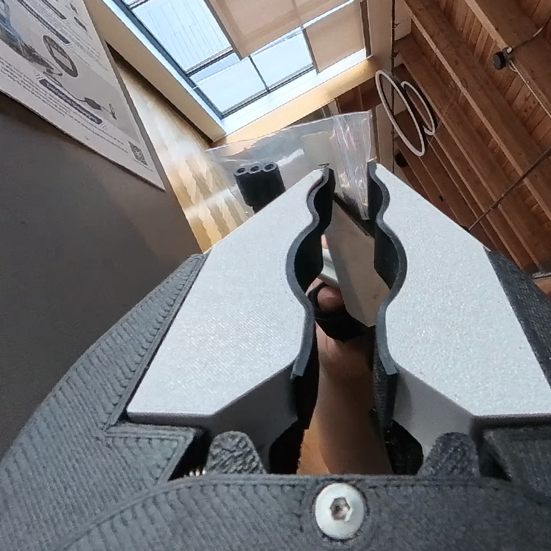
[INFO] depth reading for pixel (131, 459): 6.9 centimeters.
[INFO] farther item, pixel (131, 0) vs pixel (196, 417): Pixel (131, 0).
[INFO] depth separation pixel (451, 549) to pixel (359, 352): 21.8 centimeters.
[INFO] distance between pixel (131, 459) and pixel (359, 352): 21.2 centimeters.
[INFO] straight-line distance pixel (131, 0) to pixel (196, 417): 501.4 centimeters.
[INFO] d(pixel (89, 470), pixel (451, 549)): 4.7 centimeters.
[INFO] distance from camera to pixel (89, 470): 6.8 centimeters.
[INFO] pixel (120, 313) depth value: 27.0 centimeters.
